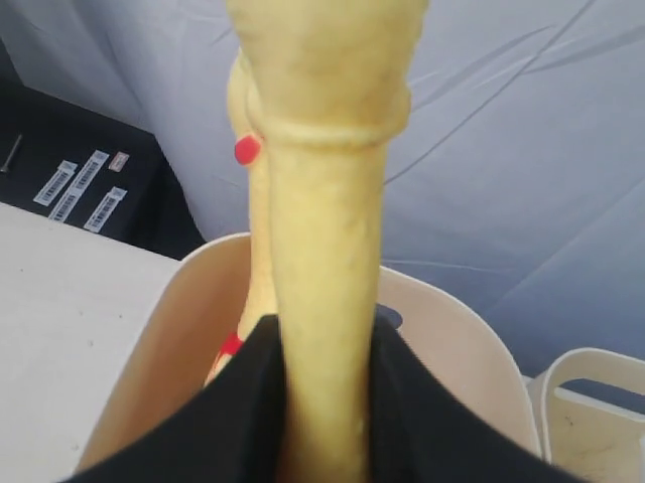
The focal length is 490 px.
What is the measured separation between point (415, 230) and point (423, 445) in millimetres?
441

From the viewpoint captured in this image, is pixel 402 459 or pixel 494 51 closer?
pixel 402 459

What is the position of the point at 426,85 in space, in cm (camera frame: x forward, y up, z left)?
(38.8, 10.5, -8.2)

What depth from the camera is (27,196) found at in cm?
59.1

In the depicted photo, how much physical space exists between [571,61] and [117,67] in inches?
19.35

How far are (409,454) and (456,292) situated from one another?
0.510 meters

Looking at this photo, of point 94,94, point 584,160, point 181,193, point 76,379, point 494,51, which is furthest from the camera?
point 181,193

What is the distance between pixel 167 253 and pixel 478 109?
50.2cm

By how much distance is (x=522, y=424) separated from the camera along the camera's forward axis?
22.7 centimetres

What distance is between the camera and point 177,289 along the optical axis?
0.694 feet

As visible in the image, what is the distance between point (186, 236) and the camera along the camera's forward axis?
0.757 meters

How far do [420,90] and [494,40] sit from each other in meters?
0.063

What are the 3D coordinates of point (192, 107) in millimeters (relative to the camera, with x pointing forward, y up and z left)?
(473, 106, 122)

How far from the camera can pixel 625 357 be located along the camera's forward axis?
0.278 m

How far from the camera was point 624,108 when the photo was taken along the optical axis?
37.1 centimetres

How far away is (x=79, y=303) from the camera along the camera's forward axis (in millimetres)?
334

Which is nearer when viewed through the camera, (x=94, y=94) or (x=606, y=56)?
(x=606, y=56)

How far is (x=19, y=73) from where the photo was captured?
2.137 feet

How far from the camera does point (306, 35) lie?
6.9cm

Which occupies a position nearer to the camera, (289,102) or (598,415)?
(289,102)

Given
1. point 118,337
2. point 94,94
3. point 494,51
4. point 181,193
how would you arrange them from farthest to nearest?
point 181,193
point 94,94
point 494,51
point 118,337

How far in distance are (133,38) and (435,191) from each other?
30.8 centimetres

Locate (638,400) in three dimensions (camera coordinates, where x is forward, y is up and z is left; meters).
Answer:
(0.334, -0.122, -0.212)
